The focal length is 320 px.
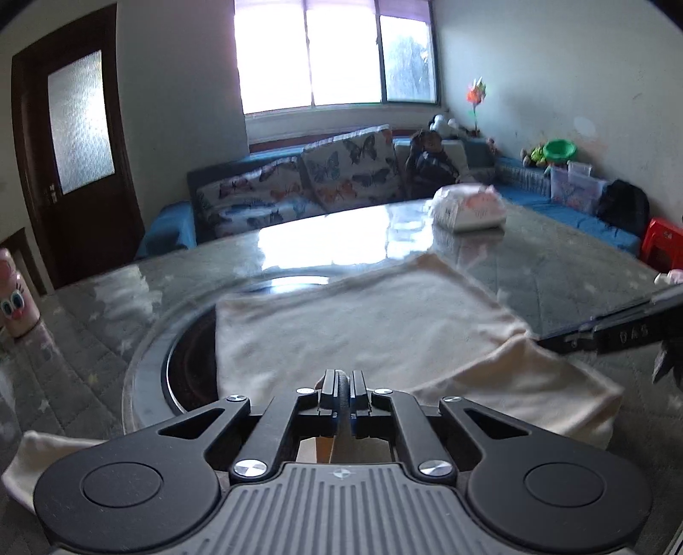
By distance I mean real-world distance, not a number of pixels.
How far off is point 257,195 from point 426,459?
1779 millimetres

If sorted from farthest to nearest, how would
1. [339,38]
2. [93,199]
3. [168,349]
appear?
[339,38]
[93,199]
[168,349]

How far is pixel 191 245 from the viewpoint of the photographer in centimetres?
120.5

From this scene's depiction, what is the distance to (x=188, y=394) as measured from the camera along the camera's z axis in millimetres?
249

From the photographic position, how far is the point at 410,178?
188.2cm

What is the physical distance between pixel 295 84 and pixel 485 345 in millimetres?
2801

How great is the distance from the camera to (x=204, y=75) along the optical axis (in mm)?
1449

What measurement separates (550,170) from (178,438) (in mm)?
2396

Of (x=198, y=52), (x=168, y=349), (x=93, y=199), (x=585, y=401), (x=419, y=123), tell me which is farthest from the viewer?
(x=419, y=123)

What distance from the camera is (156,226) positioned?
120.8 cm

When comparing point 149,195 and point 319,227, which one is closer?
point 319,227

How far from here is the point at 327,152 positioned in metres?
1.762

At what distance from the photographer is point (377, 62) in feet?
7.824

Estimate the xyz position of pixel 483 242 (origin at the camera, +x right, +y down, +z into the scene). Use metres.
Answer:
(0.224, -0.093, 0.466)

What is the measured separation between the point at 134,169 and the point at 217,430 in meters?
2.089

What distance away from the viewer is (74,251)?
165.4cm

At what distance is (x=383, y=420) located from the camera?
9.9 cm

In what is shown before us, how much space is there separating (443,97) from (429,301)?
328.4 centimetres

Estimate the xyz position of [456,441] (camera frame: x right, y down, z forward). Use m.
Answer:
(0.032, 0.039, 0.079)

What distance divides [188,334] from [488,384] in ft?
0.991

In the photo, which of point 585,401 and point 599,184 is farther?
point 599,184

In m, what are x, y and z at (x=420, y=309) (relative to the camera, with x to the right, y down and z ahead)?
(0.079, 0.009, 0.320)
